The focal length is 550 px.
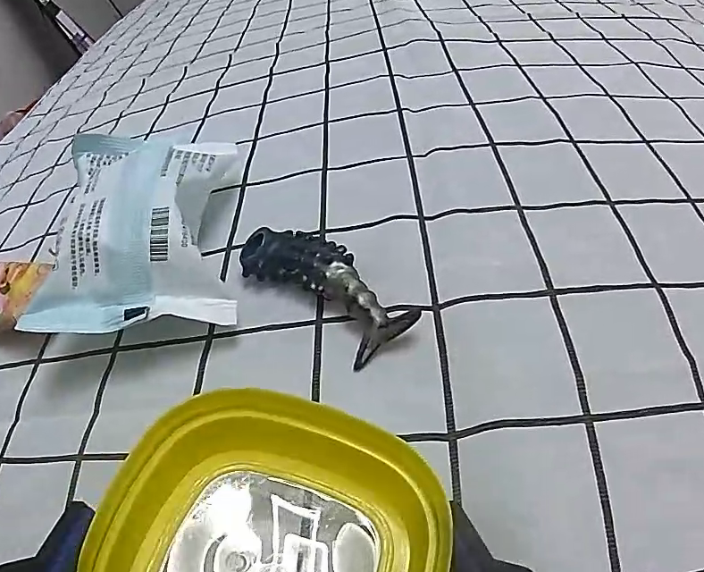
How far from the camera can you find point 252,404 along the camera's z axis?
117 mm

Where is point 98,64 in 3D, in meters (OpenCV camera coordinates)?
(-0.263, -0.256, 0.525)

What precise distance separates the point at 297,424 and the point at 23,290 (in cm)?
15.6

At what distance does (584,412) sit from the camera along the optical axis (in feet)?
0.450

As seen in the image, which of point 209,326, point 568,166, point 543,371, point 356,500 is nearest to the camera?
point 356,500

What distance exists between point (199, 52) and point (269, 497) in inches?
16.99

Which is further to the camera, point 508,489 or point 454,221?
point 454,221

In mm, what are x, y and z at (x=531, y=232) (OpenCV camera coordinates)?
(65, -21, 192)

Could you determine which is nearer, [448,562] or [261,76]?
[448,562]

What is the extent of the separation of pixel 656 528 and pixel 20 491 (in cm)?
19.1

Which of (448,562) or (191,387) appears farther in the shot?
(191,387)

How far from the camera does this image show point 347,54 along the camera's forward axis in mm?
351

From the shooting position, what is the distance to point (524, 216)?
199 millimetres

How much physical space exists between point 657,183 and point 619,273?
0.064 meters

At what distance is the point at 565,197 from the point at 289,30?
0.314 m

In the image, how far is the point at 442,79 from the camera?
296 millimetres

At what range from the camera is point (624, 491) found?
119 mm

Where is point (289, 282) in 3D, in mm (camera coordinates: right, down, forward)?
(-22, -1, 194)

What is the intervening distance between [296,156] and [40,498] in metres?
0.188

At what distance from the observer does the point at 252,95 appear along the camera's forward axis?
13.04 inches

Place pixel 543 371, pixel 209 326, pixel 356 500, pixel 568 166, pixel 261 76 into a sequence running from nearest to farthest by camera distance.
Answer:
1. pixel 356 500
2. pixel 543 371
3. pixel 209 326
4. pixel 568 166
5. pixel 261 76

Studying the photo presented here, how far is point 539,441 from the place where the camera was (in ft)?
0.438

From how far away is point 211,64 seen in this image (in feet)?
1.324
